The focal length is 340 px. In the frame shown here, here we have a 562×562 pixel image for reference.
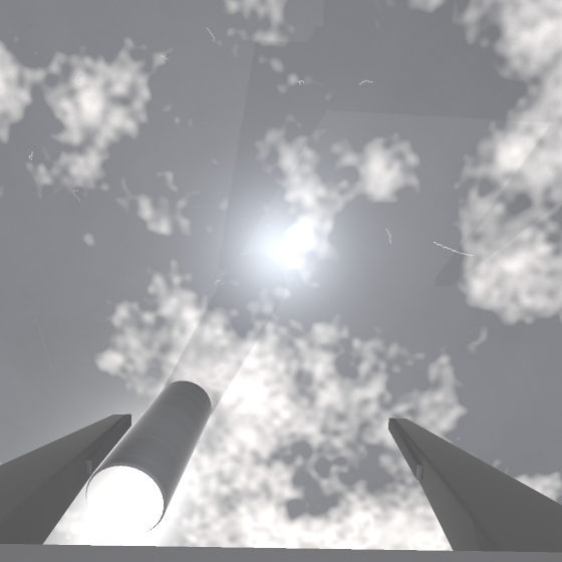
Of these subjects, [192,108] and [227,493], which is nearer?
[192,108]

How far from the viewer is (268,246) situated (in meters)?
0.140

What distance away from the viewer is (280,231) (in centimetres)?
13.8

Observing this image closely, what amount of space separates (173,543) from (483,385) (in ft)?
0.533

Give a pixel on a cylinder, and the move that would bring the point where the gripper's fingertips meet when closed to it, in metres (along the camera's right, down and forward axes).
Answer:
[150, 461], offset (-0.033, 0.009, -0.007)

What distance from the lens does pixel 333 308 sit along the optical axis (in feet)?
0.467

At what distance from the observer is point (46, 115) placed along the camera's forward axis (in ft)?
0.445

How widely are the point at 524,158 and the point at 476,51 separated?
1.68 inches

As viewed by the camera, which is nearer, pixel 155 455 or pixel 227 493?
pixel 155 455

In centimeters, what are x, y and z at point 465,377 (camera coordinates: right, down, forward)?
(7.8, 4.1, 14.4)

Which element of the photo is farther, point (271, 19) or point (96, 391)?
point (96, 391)

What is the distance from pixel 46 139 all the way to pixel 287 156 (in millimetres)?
97

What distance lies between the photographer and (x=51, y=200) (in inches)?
5.55

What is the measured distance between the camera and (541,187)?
130 mm

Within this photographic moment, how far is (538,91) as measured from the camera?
0.125 m

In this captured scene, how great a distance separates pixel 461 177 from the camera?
0.431 feet

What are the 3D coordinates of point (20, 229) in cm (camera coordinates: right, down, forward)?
(-11.0, -2.2, 14.4)

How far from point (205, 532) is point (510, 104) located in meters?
0.225
